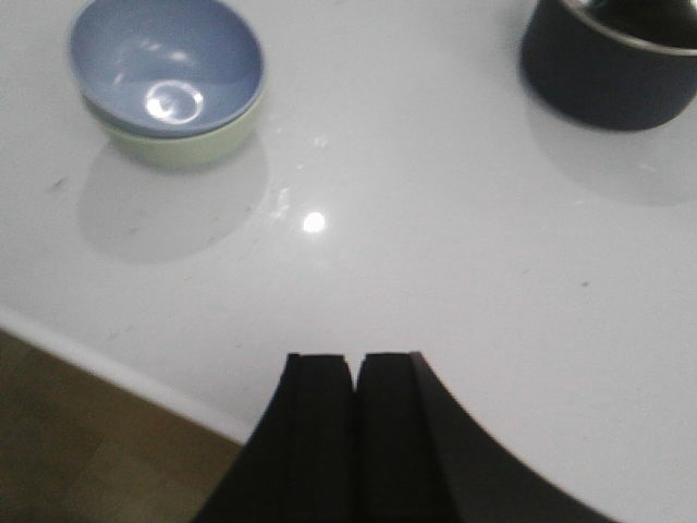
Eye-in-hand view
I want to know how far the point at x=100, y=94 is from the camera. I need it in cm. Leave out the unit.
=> 40.0
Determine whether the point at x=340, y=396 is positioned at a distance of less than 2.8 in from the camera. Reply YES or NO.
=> NO
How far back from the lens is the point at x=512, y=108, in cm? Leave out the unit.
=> 48.7
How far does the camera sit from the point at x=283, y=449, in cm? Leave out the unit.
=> 8.2
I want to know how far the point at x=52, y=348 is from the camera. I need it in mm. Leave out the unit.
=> 349
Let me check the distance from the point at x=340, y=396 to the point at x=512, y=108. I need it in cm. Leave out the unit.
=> 44.7
